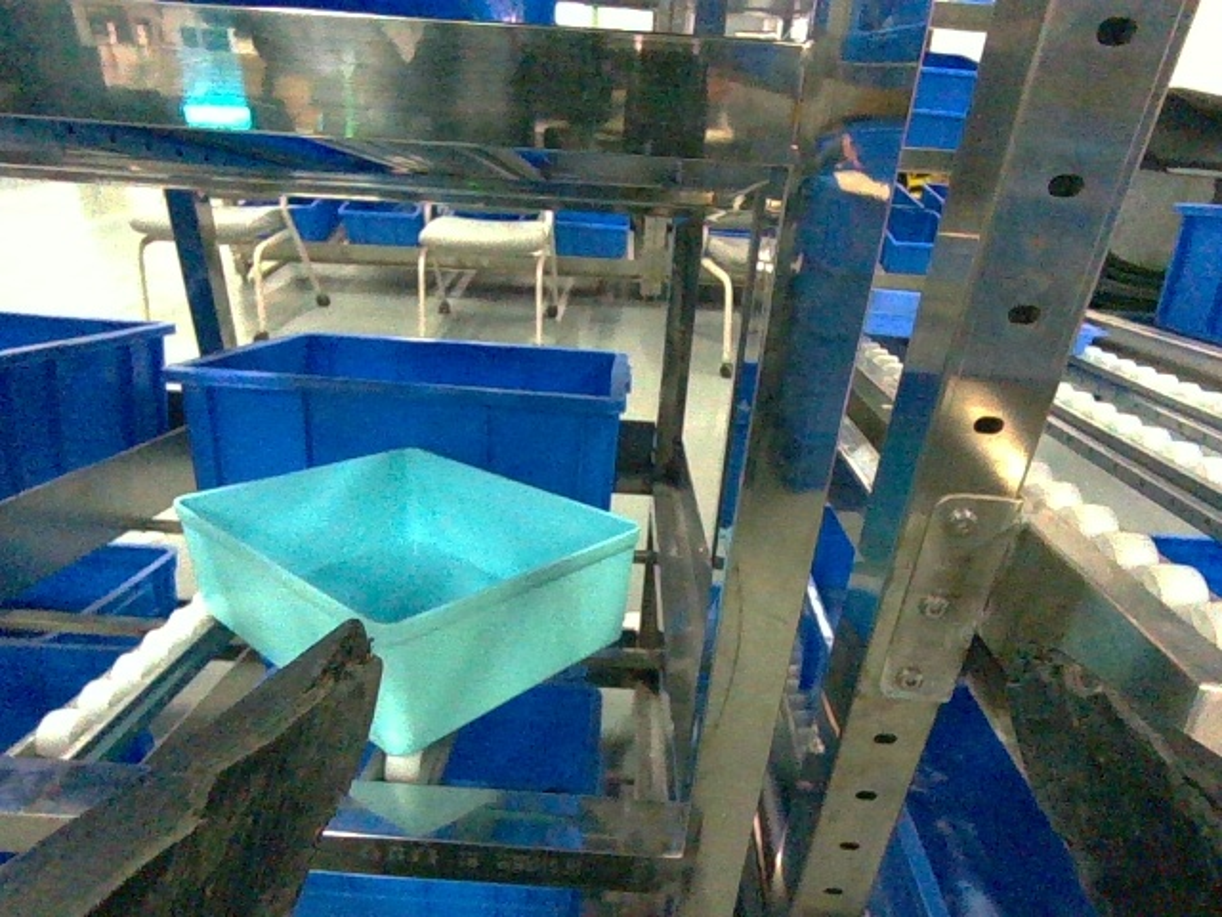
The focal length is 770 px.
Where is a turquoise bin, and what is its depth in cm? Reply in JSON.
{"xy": [461, 549], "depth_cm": 78.5}
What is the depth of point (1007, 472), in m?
0.336
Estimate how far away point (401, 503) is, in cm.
82.2
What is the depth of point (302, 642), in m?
0.543
